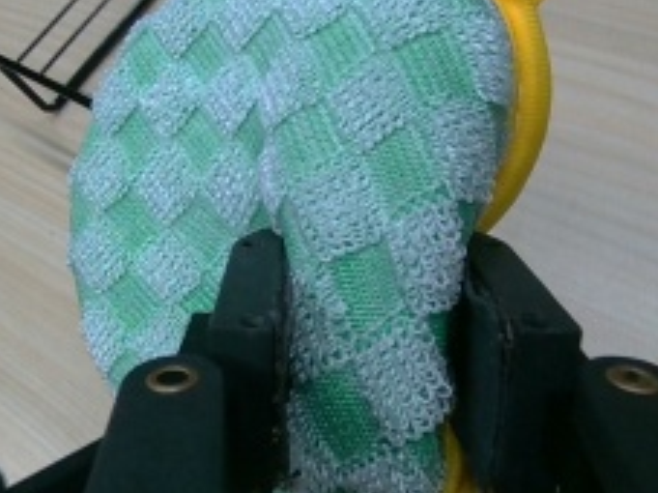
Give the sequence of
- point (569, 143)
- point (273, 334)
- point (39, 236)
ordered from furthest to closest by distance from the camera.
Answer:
point (39, 236) > point (569, 143) > point (273, 334)

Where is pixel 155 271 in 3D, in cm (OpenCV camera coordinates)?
(-3.1, 0.4, 11.1)

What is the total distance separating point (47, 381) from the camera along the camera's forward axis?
24.4cm

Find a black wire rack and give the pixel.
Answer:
(88, 13)

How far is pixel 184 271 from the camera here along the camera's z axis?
107 mm

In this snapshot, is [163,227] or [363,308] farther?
[163,227]

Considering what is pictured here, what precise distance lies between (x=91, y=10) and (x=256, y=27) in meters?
0.277

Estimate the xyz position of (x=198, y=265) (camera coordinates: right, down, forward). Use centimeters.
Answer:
(-2.2, 0.3, 10.4)

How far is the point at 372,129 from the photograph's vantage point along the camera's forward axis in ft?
0.280

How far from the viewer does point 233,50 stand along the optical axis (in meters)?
0.102

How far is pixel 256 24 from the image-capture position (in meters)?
0.099

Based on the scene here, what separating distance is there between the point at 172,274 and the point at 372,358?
43 millimetres

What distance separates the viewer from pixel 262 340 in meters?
0.071

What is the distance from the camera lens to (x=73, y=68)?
315mm

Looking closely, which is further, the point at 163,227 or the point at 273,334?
the point at 163,227

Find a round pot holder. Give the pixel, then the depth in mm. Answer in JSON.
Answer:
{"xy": [320, 155], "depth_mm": 88}

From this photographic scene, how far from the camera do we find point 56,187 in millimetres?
285

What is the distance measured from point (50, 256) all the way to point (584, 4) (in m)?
0.251

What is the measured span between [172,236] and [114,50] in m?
0.239
